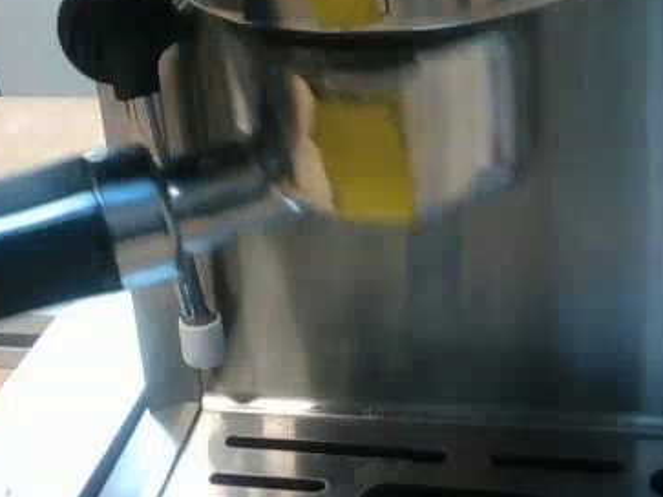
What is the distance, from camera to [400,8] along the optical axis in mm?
177

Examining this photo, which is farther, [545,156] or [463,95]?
[545,156]

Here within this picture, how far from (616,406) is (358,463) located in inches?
2.98

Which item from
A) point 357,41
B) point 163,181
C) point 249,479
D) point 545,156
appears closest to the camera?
point 357,41

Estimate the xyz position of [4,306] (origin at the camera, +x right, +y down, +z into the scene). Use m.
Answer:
(-0.058, 0.010, 0.200)

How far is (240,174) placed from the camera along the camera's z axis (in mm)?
217

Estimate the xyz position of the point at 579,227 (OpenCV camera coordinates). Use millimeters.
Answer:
(65, -5, 293)

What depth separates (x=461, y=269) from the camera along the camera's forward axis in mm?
307

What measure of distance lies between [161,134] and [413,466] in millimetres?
115

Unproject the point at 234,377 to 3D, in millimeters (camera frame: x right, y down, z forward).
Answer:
(-30, 40, 343)

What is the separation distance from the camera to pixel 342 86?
0.635 feet

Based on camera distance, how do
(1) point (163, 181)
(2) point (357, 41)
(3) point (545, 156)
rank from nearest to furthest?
(2) point (357, 41)
(1) point (163, 181)
(3) point (545, 156)

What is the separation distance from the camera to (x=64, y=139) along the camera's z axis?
682 millimetres

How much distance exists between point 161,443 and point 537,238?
130 mm

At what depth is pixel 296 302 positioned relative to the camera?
0.33 meters

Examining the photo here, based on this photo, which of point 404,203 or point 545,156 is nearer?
point 404,203

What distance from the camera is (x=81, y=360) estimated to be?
0.39 m

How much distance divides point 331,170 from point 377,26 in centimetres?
3.3

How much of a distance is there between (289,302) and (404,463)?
0.188ft

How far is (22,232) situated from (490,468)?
0.16 meters

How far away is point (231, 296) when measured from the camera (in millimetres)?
329

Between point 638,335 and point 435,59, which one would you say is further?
point 638,335

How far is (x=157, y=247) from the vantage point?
20.9cm
